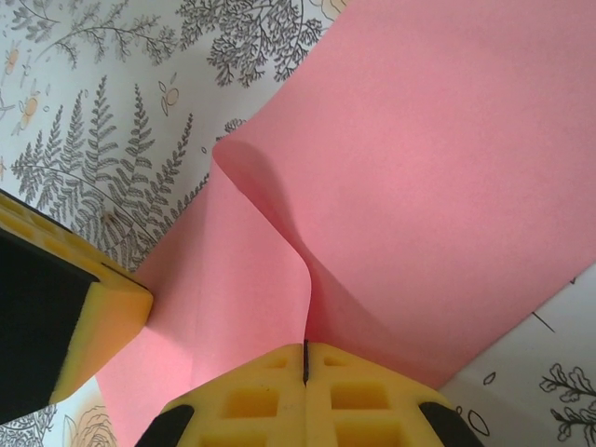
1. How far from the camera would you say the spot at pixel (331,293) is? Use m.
Its depth is about 0.098 meters.
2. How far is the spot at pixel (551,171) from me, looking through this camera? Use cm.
It's roughly 7.9 centimeters from the lens.
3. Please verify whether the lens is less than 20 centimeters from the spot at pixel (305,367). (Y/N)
Y
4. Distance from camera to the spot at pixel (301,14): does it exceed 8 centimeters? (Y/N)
Y
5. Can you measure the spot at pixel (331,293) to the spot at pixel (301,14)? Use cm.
Best guess: 9.3 centimeters.
